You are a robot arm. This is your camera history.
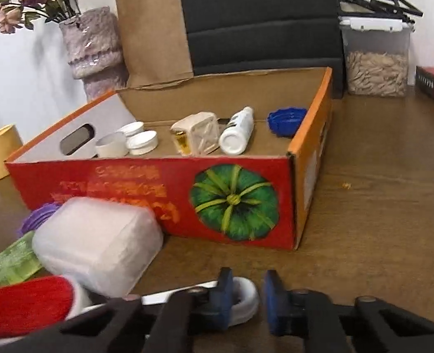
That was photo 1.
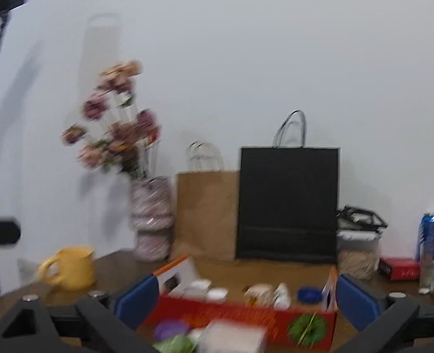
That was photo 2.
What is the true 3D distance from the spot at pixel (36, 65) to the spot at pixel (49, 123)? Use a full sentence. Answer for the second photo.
The Euclidean distance from the spot at pixel (36, 65) to the spot at pixel (49, 123) measures 355 millimetres.

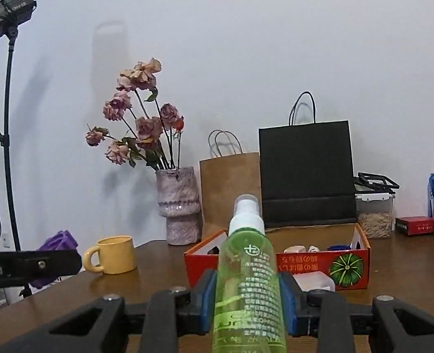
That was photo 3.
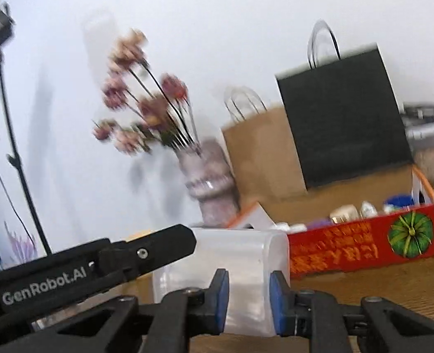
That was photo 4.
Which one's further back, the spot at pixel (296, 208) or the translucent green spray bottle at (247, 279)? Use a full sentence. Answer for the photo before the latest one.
Looking at the spot at pixel (296, 208) and the translucent green spray bottle at (247, 279), the one further back is the spot at pixel (296, 208).

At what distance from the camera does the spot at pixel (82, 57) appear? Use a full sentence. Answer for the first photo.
The image puts the spot at pixel (82, 57) at a depth of 598 millimetres.

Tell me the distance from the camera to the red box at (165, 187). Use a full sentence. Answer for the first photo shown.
The range from the camera to the red box at (165, 187) is 203 millimetres.

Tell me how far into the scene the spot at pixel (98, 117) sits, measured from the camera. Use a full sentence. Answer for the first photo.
The camera sees the spot at pixel (98, 117) at a depth of 426 millimetres.

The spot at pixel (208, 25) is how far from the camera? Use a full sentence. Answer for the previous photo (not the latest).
Relative to the camera, the spot at pixel (208, 25) sits at a depth of 997 millimetres.

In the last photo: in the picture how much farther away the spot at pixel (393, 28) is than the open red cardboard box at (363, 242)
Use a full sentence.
The camera's distance to the spot at pixel (393, 28) is greater than its distance to the open red cardboard box at (363, 242) by 271 millimetres.

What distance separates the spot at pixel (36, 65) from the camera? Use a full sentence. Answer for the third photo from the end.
Measured from the camera, the spot at pixel (36, 65) is 1238 millimetres away.

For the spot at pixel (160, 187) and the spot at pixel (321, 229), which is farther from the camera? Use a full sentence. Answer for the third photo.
For the spot at pixel (160, 187) versus the spot at pixel (321, 229), the deeper object is the spot at pixel (160, 187).

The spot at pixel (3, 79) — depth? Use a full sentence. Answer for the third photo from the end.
The spot at pixel (3, 79) is at a depth of 1355 millimetres.

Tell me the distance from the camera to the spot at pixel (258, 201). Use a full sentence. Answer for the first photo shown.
The range from the camera to the spot at pixel (258, 201) is 178 millimetres.

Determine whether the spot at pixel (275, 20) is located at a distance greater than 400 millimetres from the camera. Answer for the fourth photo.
yes

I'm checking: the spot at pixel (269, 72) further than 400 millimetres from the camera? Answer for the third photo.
yes

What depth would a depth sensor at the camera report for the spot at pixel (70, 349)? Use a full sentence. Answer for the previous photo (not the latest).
The spot at pixel (70, 349) lies at roughly 56 millimetres from the camera.

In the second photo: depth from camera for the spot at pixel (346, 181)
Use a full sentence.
The z-distance from the camera to the spot at pixel (346, 181) is 781 millimetres.

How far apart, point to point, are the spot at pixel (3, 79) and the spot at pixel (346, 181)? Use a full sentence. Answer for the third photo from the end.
The Euclidean distance from the spot at pixel (3, 79) to the spot at pixel (346, 181) measures 1751 millimetres.

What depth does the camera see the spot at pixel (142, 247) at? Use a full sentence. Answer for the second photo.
Measured from the camera, the spot at pixel (142, 247) is 879 millimetres away.

